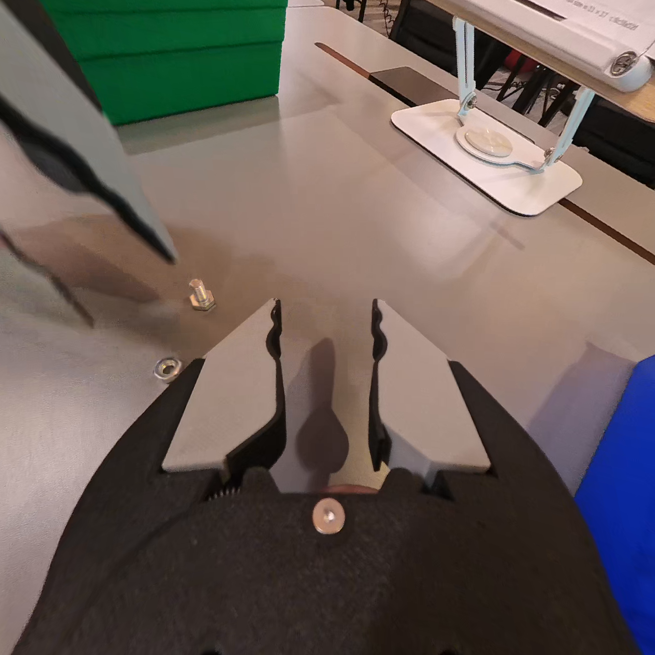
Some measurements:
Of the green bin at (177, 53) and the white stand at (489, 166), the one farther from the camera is the white stand.
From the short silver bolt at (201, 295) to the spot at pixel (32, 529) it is 0.13m.
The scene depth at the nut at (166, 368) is 0.16m.
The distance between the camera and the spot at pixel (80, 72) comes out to 0.11m.
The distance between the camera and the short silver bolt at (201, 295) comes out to 0.18m.
